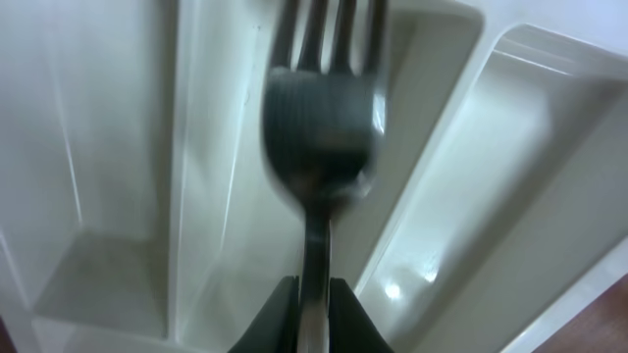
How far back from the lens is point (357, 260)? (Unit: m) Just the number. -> 0.177
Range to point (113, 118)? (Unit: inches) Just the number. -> 7.3
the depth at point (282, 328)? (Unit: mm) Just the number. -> 63
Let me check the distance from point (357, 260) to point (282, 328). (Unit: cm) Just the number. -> 11.9
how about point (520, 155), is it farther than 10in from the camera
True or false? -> false
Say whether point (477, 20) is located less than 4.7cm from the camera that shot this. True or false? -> false
